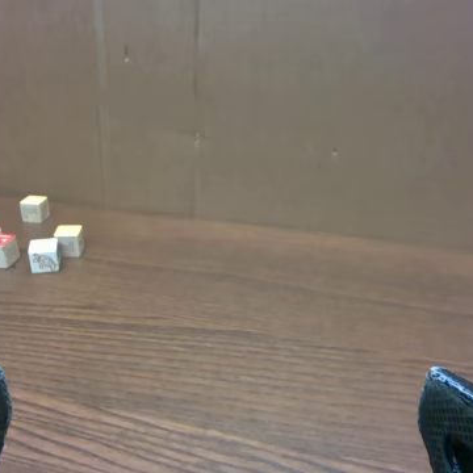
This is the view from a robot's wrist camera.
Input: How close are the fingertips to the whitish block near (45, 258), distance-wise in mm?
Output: 433 mm
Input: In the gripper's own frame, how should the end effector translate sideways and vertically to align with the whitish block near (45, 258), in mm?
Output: left 192 mm, down 154 mm
